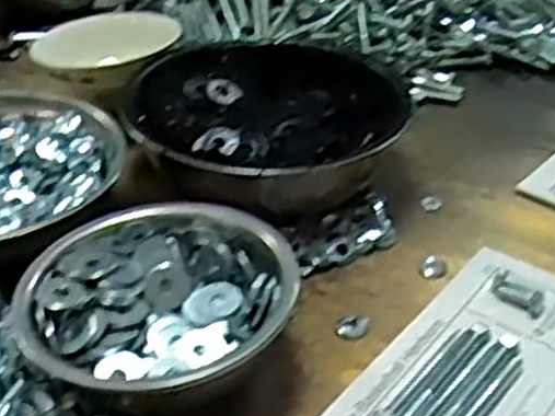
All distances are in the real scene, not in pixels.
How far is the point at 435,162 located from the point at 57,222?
0.348m

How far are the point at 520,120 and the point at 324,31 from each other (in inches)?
8.61

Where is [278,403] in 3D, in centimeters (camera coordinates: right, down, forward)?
(0.1, 12.4, 54.7)

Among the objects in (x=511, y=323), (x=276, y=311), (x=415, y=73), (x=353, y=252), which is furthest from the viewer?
(x=415, y=73)

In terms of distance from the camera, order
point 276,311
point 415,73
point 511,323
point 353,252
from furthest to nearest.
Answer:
point 415,73, point 353,252, point 511,323, point 276,311

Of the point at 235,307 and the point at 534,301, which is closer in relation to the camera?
the point at 235,307

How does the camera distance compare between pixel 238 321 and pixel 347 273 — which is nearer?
pixel 238 321

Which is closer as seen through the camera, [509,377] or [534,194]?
[509,377]

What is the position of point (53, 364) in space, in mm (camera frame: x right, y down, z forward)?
(-130, 90, 496)

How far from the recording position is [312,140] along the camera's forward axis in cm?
81.6

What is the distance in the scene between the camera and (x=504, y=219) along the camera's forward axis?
720mm

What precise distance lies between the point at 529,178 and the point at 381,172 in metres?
0.129

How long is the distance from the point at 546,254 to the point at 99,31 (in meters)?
0.463

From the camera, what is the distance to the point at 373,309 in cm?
62.7

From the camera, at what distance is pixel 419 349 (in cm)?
58.6

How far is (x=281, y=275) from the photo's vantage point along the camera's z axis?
21.73 inches

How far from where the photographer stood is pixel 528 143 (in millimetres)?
826

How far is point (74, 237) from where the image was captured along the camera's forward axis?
593 millimetres

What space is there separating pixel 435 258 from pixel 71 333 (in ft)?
0.939

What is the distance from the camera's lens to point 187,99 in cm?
74.7

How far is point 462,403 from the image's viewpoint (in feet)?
1.760

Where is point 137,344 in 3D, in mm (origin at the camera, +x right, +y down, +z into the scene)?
(-87, 85, 534)

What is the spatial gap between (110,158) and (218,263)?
0.600 ft
